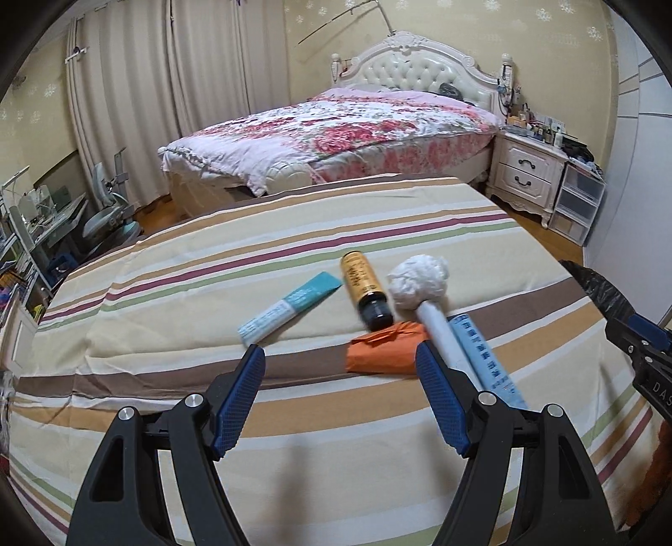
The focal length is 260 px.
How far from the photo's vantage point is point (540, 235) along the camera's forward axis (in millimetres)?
1307

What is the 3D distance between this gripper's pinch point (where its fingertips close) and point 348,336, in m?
0.050

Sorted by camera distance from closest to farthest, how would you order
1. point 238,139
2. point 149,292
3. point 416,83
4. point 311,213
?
point 149,292, point 311,213, point 238,139, point 416,83

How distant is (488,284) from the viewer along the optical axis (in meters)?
0.203

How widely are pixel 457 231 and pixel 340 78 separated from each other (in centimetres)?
289.0

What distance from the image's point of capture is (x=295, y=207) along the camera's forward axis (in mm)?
327

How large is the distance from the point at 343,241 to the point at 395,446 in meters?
0.196

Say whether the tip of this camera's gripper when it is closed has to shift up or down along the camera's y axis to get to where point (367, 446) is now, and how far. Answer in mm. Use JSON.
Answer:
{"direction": "down", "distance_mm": 58}

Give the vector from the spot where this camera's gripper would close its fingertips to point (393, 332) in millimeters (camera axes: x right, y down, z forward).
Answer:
(35, -3, 31)

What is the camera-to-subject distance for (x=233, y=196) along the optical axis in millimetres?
667

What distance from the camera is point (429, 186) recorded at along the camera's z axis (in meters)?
0.345

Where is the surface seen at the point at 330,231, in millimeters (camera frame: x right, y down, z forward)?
(-11, -56, 278)

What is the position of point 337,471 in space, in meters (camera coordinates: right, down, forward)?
(-0.002, 0.104, 0.115)

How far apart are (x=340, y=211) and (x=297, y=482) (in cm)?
28.0

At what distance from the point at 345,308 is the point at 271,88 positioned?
320.1 cm

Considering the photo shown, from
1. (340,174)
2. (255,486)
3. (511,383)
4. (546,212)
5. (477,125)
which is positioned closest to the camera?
(255,486)

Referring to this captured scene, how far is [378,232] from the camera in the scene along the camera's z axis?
270mm

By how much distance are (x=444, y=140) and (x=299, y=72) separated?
2710 millimetres

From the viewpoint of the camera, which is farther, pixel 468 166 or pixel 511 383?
pixel 468 166

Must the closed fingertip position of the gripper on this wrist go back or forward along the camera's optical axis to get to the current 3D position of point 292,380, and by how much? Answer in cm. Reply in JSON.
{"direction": "forward", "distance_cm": 2.8}

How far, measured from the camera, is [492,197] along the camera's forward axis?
159.7 cm

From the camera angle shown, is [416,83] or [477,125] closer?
[477,125]

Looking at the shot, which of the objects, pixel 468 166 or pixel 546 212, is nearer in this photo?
pixel 468 166

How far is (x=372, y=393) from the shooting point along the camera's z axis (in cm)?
14.9

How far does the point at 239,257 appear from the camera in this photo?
26.0cm

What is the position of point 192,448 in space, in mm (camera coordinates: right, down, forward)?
(-39, 45, 50)

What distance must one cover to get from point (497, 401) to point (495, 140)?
185.5 centimetres
